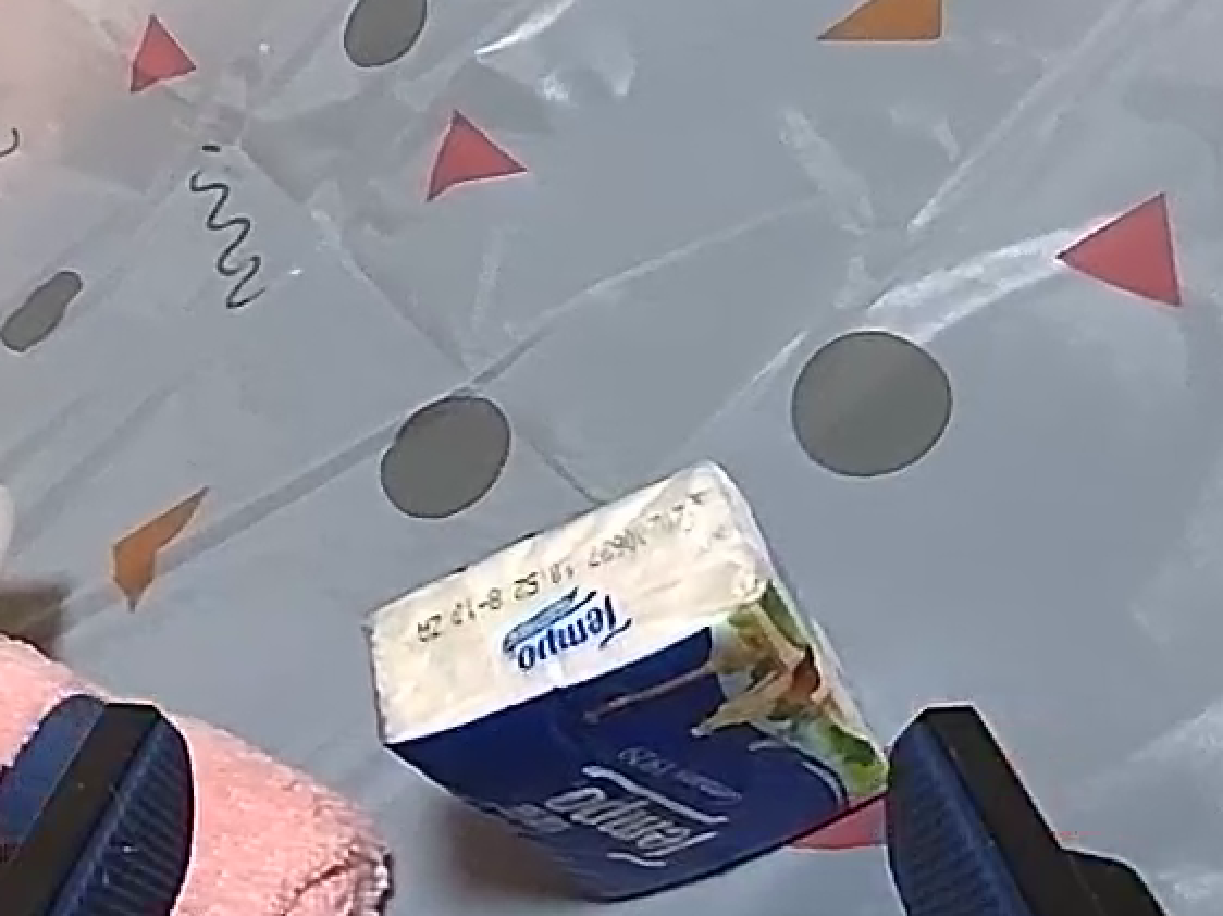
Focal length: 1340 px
Where in the image do you see the pink folded cloth, and how far from the camera (in centimetres)? [249, 858], 20.9 cm
